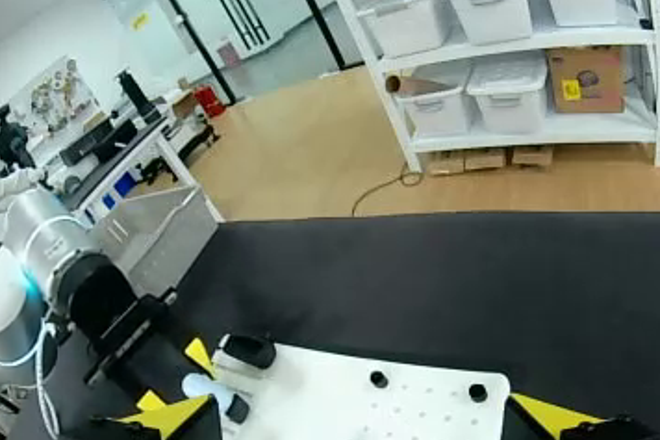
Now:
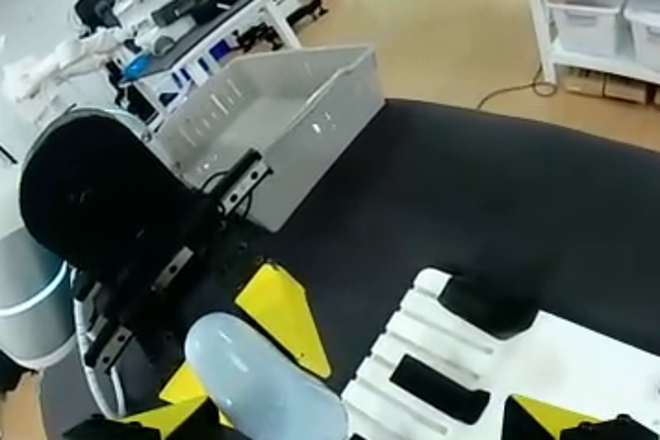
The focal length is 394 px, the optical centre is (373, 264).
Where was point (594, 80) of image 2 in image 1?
[454, 159]
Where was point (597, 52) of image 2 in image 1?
[452, 132]
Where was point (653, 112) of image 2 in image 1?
[513, 172]
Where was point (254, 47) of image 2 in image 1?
[157, 179]
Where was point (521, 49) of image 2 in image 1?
[391, 145]
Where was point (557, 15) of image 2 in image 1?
[409, 108]
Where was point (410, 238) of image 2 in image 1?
[221, 320]
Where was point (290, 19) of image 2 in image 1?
[183, 151]
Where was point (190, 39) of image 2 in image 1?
[94, 178]
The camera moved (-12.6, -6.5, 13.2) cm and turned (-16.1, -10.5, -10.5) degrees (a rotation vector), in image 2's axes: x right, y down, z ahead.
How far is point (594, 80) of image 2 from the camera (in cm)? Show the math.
Same point in image 1: (454, 159)
Lens distortion: too large to triangulate
Depth by eye ≈ 132.5 cm
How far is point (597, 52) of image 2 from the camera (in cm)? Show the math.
Same point in image 1: (452, 132)
Lens distortion: too large to triangulate
Depth by eye ≈ 119.5 cm
